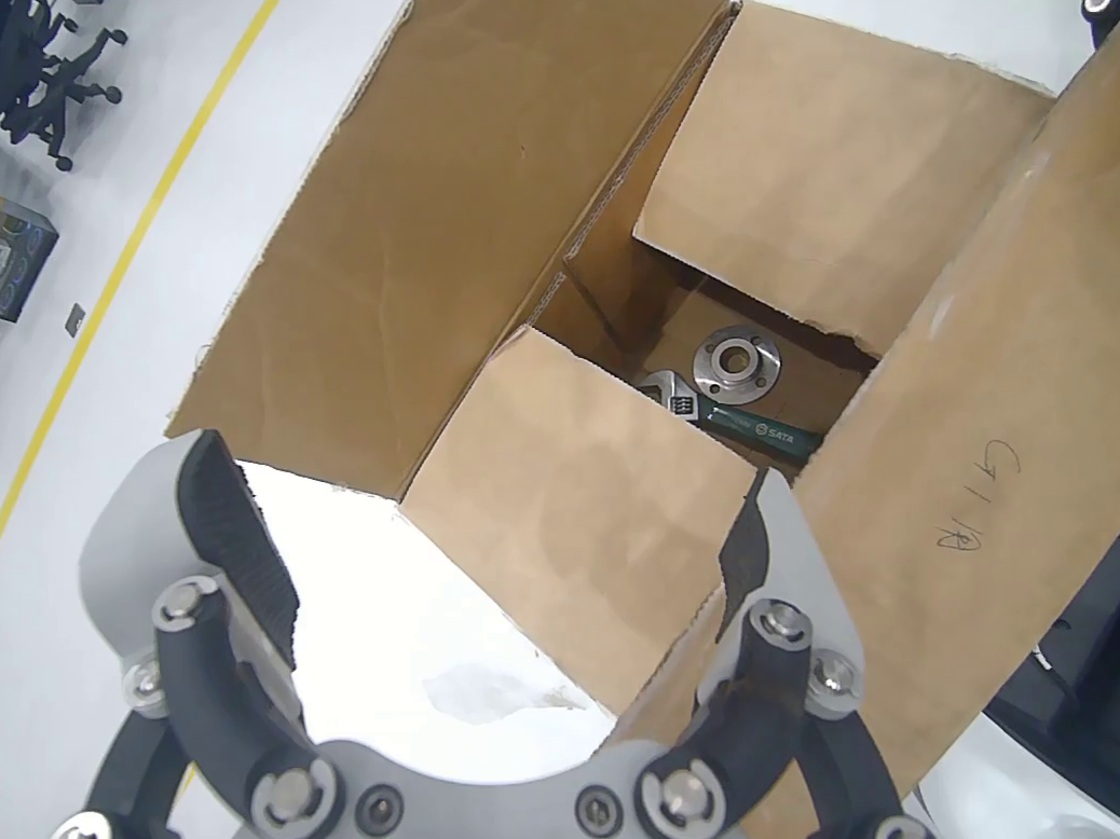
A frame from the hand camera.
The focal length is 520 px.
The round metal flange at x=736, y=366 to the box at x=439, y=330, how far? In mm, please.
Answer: Approximately 213 mm.
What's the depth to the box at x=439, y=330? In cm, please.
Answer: 25.5 cm, roughly.
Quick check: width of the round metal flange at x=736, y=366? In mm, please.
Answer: It's about 54 mm across.
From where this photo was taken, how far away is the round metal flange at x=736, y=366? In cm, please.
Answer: 34.8 cm.
